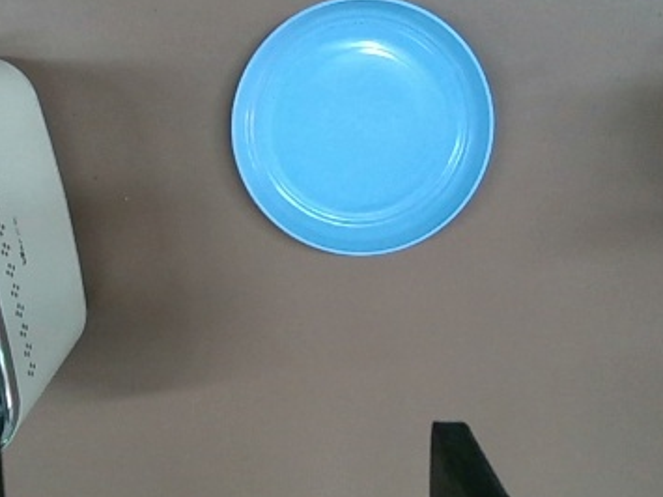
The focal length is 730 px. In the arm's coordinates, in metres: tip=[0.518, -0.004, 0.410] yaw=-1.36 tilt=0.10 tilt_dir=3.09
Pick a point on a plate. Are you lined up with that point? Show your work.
Plate: pixel (363, 107)
Going straight down, the gripper lands at: (267, 149)
Gap right in the picture ≈ 0.074 m
Gap up in the picture ≈ 0.031 m
Picture right, in the arm's axes = (cos(yaw), sin(yaw)) = (cos(-1.36), sin(-1.36)) = (0.209, -0.978)
Picture up, in the arm's axes = (-sin(yaw), cos(yaw)) = (0.978, 0.209)
Move = gap right × picture right + gap up × picture up = 0.074 × (0.209, -0.978) + 0.031 × (0.978, 0.209) = (0.046, -0.066) m
Goal = tip + move = (0.518, -0.004) + (0.046, -0.066) = (0.564, -0.070) m
Length of the move = √(0.046² + (-0.066)²) = 0.080 m
Lined up (within 0.02 m)? 0.080 ≥ 0.02, so no
